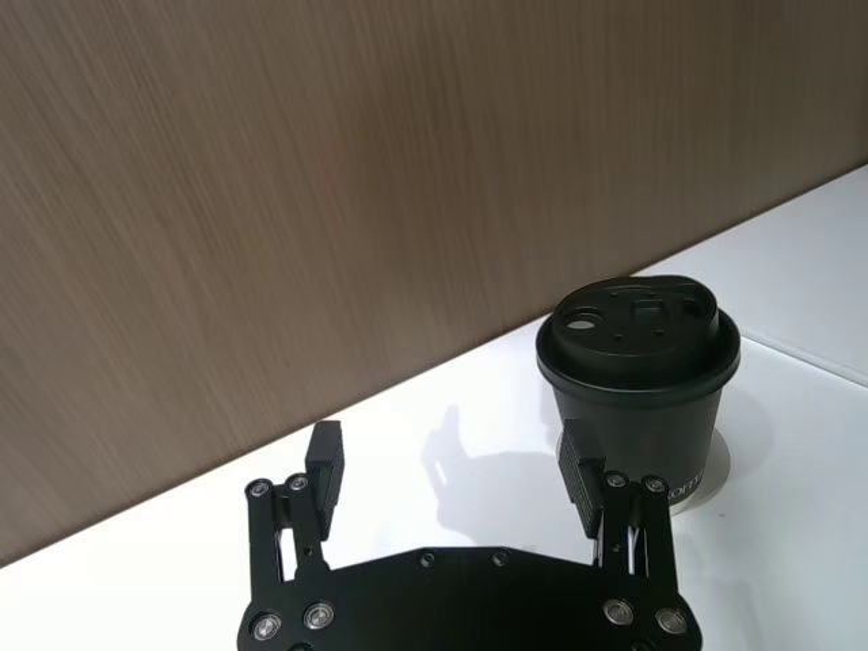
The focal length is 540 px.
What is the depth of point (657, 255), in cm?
50.6
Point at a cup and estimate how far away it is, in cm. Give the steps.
Position in the image: (638, 353)
Endpoints: (538, 346), (717, 403)
Size in the image = sqrt((717 - 538)**2 + (403 - 346)**2) = 188 px
True size ~ 7.9 cm
Distance from the camera = focal length * true size / size in the image = 540 * 7.9 / 188 = 22.7 cm
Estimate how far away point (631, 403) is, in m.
0.22
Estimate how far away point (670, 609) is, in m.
0.10
